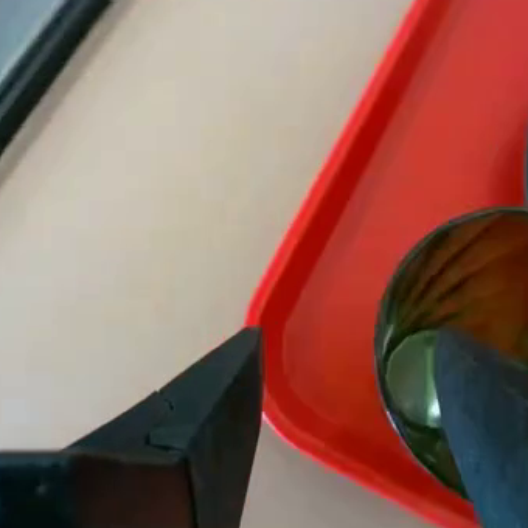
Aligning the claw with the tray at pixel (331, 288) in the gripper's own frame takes 0.2 in to the right and 2.4 in down.
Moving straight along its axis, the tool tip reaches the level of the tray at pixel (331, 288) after 7.1 in.
